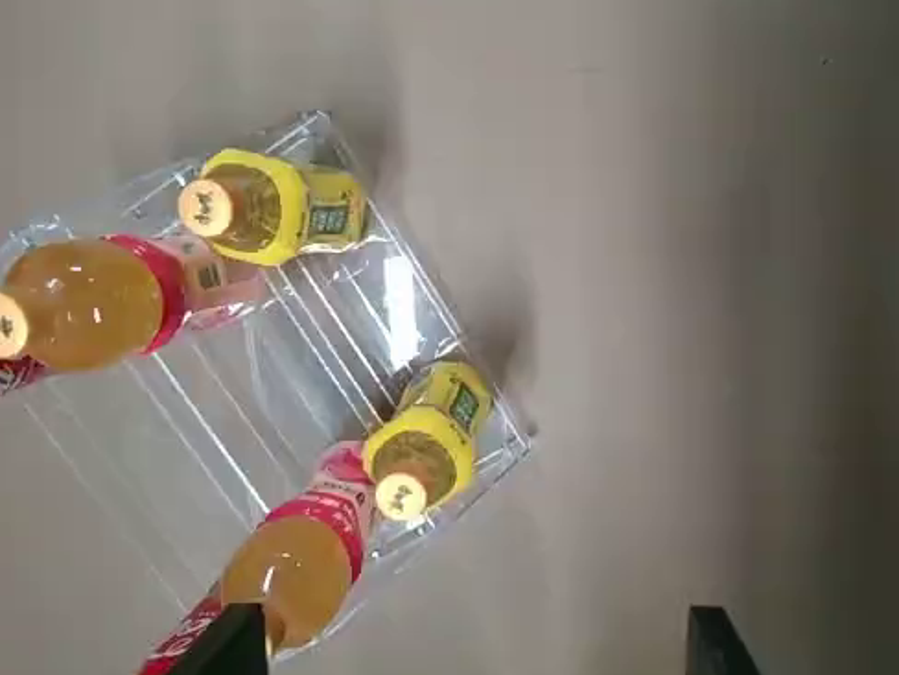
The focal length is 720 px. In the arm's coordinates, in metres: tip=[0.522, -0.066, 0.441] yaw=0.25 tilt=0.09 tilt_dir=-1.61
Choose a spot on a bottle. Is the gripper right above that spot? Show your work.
Bottle: at (419, 458)
Going straight down, the gripper lands at: (532, 330)
Gap right in the picture ~ -0.060 m
Gap up in the picture ~ -0.047 m
Picture right, in the arm's axes = (cos(yaw), sin(yaw)) = (cos(0.25), sin(0.25)) = (0.969, 0.247)
Picture up, in the arm's axes = (-sin(yaw), cos(yaw)) = (-0.247, 0.969)
Move = gap right * picture right + gap up * picture up = -0.060 * (0.969, 0.247) + (-0.047) * (-0.247, 0.969) = (-0.047, -0.060) m
New position = tip + move = (0.522, -0.066) + (-0.047, -0.060) = (0.475, -0.126) m
Distance to move = sqrt((-0.047)**2 + (-0.060)**2) = 0.076 m
Lined up (within 0.02 m)? 0.076 >= 0.02, so no
